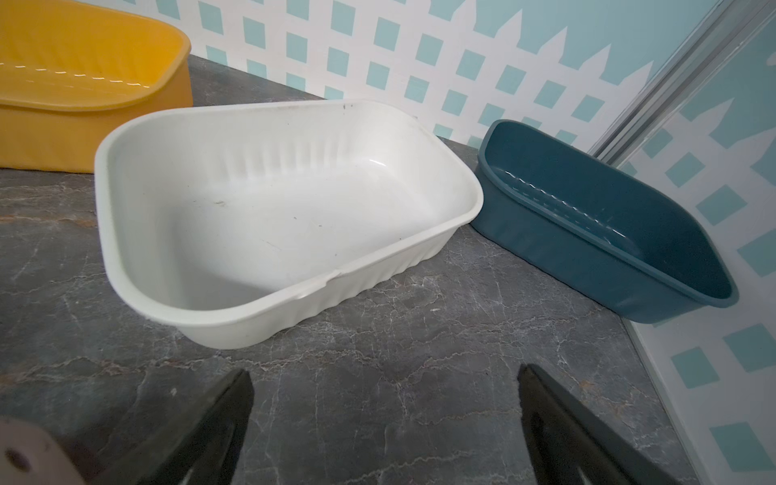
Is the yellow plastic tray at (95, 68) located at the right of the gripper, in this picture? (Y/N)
N
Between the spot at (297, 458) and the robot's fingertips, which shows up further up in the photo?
the robot's fingertips
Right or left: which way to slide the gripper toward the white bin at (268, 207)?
left
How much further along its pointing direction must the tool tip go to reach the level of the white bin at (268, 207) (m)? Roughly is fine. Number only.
0.16
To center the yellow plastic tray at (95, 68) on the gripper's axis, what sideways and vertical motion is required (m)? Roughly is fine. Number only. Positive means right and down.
-0.31, -0.11
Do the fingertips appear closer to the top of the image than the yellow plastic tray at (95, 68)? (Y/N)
N
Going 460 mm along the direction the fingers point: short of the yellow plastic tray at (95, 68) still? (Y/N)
N
